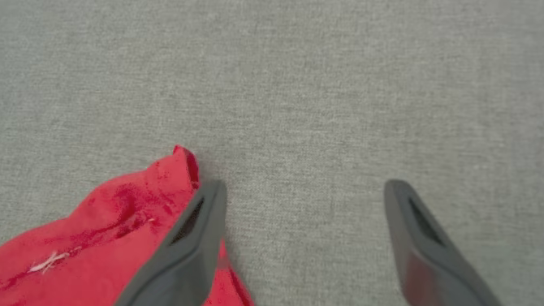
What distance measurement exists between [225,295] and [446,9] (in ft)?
0.605

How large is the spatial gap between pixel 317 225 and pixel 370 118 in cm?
5.8

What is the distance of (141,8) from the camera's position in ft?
0.847

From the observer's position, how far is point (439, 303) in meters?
0.071

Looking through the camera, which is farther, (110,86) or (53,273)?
(110,86)

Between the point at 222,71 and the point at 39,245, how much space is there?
0.402 feet

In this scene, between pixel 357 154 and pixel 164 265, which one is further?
pixel 357 154

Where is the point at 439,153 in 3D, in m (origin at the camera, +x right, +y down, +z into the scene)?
(0.075, 0.000, 0.172)

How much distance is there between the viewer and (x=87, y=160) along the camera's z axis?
209mm

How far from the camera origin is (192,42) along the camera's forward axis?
0.233 m

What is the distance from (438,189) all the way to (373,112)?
4.8 centimetres

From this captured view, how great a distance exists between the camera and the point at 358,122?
0.615ft

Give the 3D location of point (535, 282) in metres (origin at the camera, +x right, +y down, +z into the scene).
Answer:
(0.102, 0.050, 0.142)

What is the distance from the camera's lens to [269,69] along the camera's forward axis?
21.2 cm

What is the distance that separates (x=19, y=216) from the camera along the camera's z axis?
202 millimetres

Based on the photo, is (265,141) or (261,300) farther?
(265,141)

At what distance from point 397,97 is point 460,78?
0.033 metres

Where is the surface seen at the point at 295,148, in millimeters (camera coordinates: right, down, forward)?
(11, -3, 187)

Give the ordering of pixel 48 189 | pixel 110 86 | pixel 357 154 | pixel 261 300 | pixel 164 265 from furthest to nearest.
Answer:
pixel 110 86 → pixel 48 189 → pixel 357 154 → pixel 261 300 → pixel 164 265

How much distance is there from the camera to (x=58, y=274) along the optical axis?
0.180m

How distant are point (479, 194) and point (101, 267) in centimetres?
16.7

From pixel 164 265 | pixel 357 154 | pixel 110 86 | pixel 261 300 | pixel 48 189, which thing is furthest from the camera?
pixel 110 86

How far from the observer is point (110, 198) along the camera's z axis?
0.596 feet
